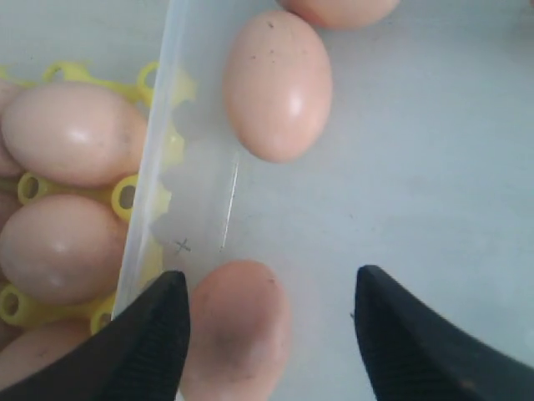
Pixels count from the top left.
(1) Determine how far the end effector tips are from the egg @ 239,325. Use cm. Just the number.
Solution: 2.4
